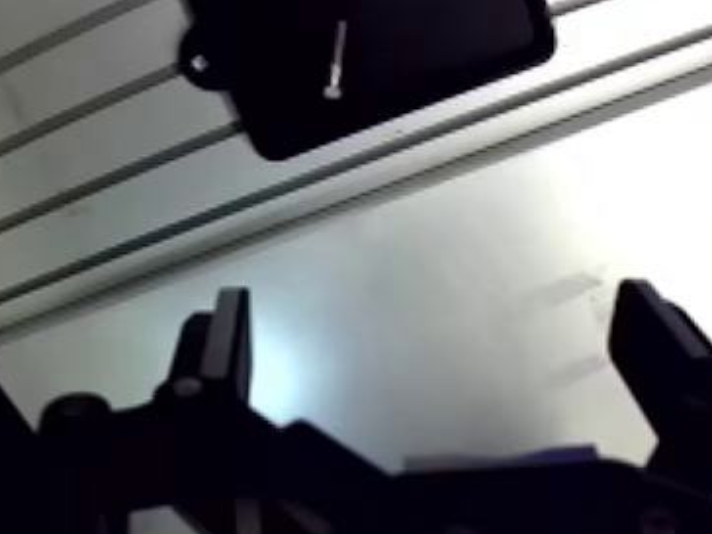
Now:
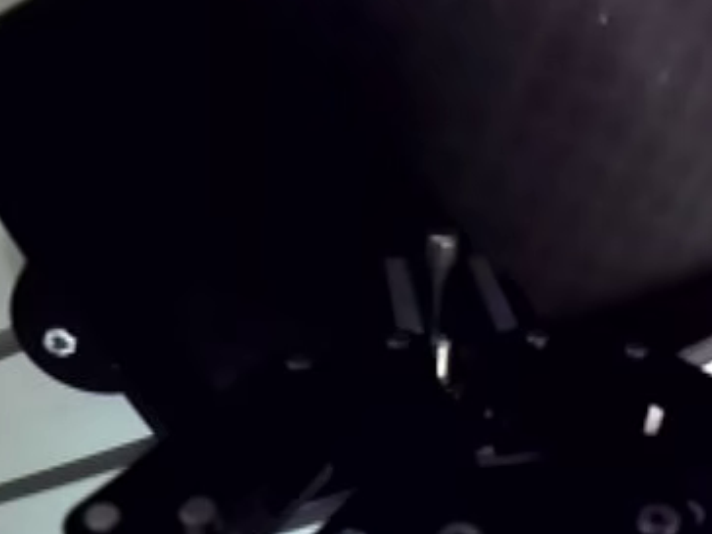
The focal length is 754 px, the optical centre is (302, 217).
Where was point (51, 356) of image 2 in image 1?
[195, 71]
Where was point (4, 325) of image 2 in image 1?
[173, 63]
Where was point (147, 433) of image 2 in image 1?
[232, 118]
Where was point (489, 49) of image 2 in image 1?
out of view
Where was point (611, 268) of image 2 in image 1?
[431, 51]
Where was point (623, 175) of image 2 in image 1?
[431, 9]
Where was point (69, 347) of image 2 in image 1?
[205, 63]
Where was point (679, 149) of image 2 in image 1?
[457, 0]
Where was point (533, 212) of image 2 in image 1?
[393, 21]
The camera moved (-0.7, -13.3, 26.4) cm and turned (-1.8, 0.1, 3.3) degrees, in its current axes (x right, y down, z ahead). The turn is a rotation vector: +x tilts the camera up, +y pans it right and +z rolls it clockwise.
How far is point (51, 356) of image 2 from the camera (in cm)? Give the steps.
Match in image 1: (195, 71)
Lens distortion: too large to triangulate
Depth by eye: about 18.1 cm
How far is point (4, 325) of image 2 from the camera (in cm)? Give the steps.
Match in image 1: (173, 63)
Lens distortion: too large to triangulate
Depth by eye: about 18.6 cm
